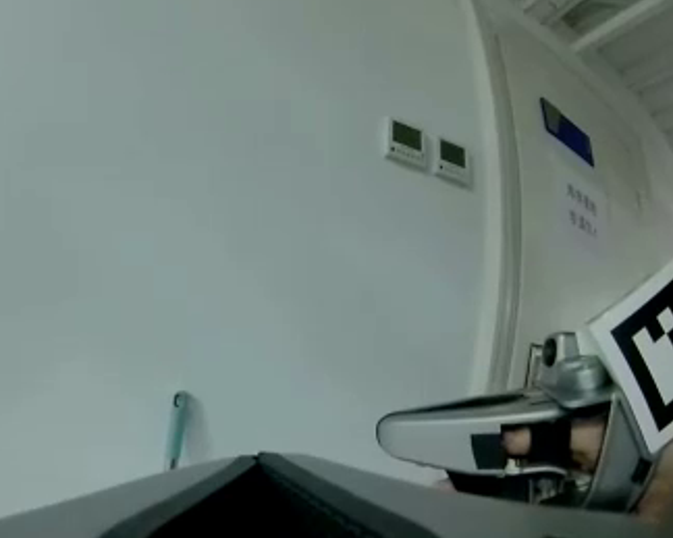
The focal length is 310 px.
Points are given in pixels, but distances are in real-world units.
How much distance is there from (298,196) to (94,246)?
13.20 inches

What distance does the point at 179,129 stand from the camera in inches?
17.85

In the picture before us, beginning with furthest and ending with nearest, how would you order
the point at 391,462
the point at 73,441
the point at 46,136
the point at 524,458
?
the point at 391,462, the point at 46,136, the point at 73,441, the point at 524,458

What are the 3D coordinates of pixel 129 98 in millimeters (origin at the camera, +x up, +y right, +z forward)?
(302, -331, 426)

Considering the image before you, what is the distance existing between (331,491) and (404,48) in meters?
0.847

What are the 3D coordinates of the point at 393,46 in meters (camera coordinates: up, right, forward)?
(0.507, 0.150, 0.664)

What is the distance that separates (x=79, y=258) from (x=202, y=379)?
0.871 feet

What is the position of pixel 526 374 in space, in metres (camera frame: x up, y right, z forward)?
(-0.236, 0.457, 0.695)

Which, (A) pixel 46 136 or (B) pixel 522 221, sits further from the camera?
(B) pixel 522 221

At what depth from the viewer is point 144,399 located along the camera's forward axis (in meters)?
0.377

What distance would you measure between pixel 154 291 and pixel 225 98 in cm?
35.4

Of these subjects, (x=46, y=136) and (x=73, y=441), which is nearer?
(x=73, y=441)

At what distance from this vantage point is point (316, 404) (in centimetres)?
48.6

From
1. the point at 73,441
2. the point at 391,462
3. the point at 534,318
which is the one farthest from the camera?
the point at 534,318

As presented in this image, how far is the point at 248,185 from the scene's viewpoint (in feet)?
1.597

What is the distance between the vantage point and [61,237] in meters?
0.357

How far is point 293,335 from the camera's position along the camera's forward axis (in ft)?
1.590

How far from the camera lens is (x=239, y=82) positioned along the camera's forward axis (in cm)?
50.6

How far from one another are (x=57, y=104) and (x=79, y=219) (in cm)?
22.7

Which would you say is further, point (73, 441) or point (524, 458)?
point (73, 441)

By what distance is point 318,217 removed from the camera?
20.84 inches

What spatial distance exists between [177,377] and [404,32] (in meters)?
0.887

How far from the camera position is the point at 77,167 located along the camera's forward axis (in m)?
0.380
